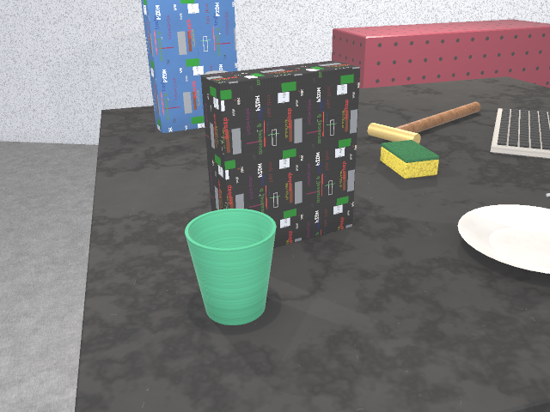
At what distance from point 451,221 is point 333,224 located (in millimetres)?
168

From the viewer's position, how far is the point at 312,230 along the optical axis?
0.666m

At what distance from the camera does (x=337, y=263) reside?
0.610m

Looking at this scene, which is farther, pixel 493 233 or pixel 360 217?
pixel 360 217

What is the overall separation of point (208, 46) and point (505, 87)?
0.879 metres

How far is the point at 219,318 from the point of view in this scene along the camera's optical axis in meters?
0.508

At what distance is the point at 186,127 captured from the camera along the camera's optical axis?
1134 mm

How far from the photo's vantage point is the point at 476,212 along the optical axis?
69.0 centimetres

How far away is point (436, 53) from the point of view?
1.788 m

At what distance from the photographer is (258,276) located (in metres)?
0.488

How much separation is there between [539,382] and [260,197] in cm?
33.7

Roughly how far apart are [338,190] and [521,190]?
331 millimetres

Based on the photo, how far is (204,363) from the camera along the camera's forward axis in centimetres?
46.0

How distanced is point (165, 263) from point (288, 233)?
0.155m

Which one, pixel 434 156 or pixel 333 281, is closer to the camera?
pixel 333 281

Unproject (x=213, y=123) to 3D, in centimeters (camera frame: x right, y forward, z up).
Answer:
(-6.9, 57.7, 9.3)

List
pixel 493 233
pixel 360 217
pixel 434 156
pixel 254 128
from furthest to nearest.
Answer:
pixel 434 156 → pixel 360 217 → pixel 493 233 → pixel 254 128

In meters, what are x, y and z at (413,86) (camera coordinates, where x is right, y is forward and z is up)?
(0.406, 1.507, 0.350)

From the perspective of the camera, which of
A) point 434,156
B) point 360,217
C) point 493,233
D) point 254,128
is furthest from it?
point 434,156

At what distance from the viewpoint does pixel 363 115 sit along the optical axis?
1.220 metres

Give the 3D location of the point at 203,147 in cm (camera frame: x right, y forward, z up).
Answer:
(-14.3, 102.4, 11.7)

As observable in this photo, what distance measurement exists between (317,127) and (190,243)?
226 mm
